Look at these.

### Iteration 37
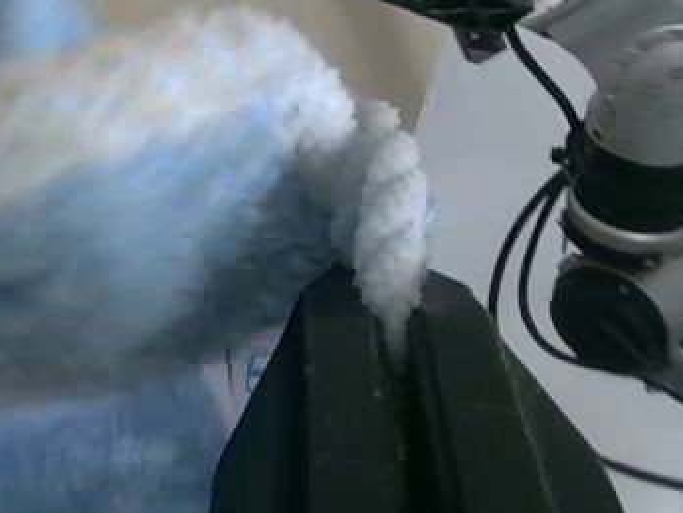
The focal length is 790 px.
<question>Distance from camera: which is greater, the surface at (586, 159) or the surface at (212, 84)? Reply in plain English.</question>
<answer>Between the surface at (586, 159) and the surface at (212, 84), the greater distance from the camera belongs to the surface at (586, 159).</answer>
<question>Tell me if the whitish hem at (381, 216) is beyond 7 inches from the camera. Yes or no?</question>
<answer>no</answer>
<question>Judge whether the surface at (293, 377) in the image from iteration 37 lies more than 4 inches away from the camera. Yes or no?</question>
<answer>no</answer>
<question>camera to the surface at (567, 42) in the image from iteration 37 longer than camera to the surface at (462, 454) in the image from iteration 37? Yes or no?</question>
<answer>yes</answer>

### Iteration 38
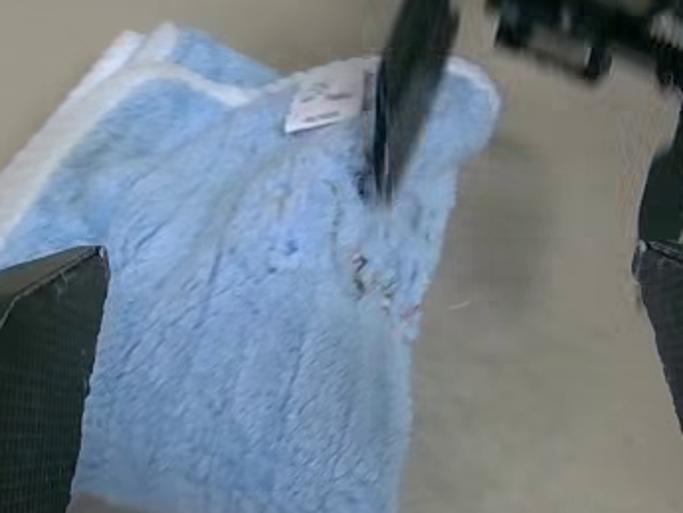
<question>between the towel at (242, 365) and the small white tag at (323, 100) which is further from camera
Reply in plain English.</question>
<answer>Comparing how far the towel at (242, 365) and the small white tag at (323, 100) are from the camera, the farther is the small white tag.</answer>
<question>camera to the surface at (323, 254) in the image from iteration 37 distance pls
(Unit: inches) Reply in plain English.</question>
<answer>Looking through the camera, the surface at (323, 254) in the image from iteration 37 is about 3.4 inches away.</answer>
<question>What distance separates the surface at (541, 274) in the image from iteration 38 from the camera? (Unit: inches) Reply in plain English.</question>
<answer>In camera coordinates, the surface at (541, 274) in the image from iteration 38 has a depth of 9.7 inches.</answer>
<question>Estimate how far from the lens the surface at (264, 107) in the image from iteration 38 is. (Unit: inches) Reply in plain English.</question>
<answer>The z-distance from the camera to the surface at (264, 107) in the image from iteration 38 is 8.4 inches.</answer>
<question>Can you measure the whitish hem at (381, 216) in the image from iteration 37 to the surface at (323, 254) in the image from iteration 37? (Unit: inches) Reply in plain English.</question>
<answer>The whitish hem at (381, 216) in the image from iteration 37 and the surface at (323, 254) in the image from iteration 37 sit about 0.4 inches from each other.</answer>
